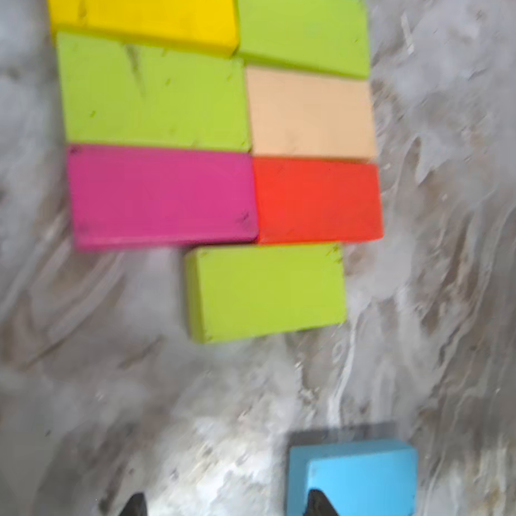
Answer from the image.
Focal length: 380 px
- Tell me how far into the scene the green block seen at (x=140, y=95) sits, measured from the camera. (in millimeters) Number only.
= 116
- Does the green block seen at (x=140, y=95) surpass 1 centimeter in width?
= yes
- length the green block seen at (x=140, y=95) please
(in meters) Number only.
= 0.059
